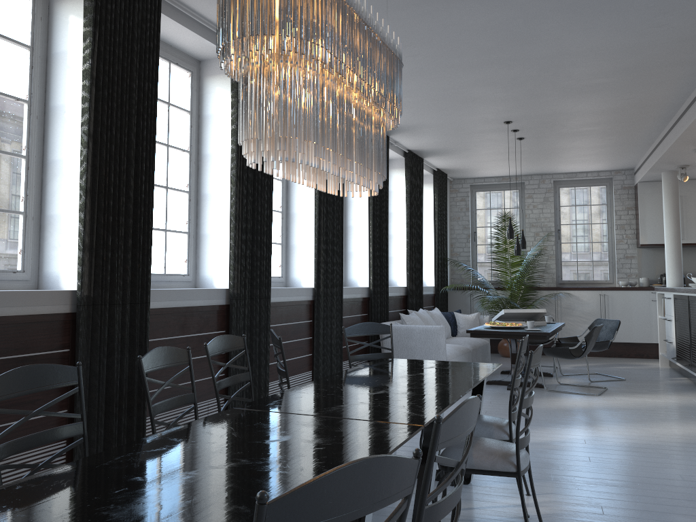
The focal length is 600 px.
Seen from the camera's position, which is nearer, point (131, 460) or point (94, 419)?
point (131, 460)

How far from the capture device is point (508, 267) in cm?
1048

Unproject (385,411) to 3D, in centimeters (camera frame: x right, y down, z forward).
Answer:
(16, 76, 261)

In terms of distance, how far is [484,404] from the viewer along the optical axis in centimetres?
625

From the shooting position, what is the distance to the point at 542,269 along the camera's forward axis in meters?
11.2

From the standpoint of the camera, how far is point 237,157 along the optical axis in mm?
5007

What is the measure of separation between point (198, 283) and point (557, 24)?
362 cm

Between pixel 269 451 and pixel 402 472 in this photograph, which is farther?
pixel 269 451

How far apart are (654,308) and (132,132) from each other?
9148 mm

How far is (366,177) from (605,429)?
3.79 metres

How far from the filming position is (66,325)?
3509 mm

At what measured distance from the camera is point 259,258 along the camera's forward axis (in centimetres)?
527

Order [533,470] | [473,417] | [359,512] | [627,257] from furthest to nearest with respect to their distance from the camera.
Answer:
1. [627,257]
2. [533,470]
3. [473,417]
4. [359,512]

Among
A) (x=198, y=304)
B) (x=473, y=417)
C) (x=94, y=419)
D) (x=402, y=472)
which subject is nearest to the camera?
(x=402, y=472)

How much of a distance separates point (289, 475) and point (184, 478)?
297 millimetres

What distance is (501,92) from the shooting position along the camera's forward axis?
255 inches

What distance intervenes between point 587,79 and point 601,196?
5554 mm

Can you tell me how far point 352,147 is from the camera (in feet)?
8.34

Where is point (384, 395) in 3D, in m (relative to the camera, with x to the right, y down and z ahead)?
(0.18, 0.79, 2.99)

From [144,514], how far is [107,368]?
2466 millimetres

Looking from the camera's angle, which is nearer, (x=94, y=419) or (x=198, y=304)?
(x=94, y=419)

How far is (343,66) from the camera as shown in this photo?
7.57ft

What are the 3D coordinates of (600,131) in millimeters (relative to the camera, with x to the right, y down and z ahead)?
(3417, -1426, 8151)
